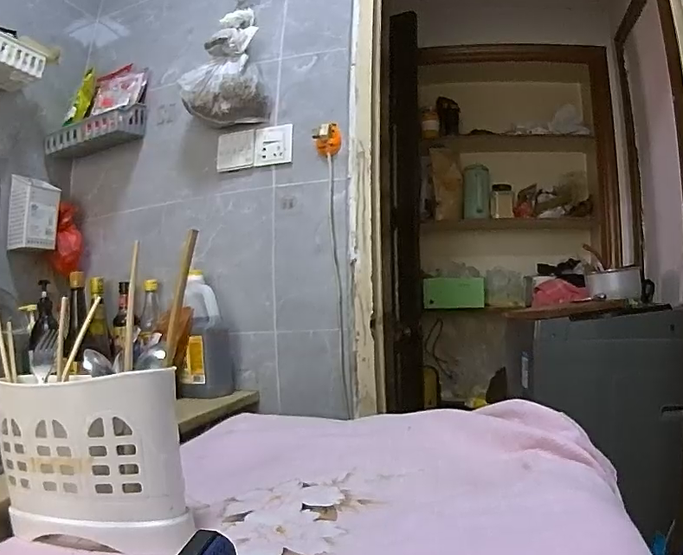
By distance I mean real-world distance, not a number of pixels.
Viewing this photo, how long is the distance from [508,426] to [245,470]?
0.287 m

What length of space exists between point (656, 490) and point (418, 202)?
4.421ft

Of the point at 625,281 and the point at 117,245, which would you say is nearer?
the point at 117,245

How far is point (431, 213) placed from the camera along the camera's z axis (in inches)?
90.03

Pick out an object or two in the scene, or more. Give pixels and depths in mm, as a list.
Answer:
- doorway (528,148): 2257 mm

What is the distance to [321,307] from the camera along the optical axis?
3.464 feet

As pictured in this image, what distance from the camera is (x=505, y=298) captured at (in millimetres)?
2148

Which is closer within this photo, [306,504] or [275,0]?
[306,504]

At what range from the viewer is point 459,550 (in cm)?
30.3

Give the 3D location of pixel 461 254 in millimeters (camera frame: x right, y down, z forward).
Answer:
(519, -103, 2290)

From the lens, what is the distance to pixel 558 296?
1.918 m

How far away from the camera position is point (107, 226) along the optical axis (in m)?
1.208

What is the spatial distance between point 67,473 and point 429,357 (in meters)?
2.029

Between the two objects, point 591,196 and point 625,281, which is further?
point 591,196

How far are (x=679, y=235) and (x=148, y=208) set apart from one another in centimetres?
152.1

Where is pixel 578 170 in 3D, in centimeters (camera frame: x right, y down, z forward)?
(103.0, -51.7, 219.7)

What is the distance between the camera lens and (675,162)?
1.448 m

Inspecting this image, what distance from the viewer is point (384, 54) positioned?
1.176m
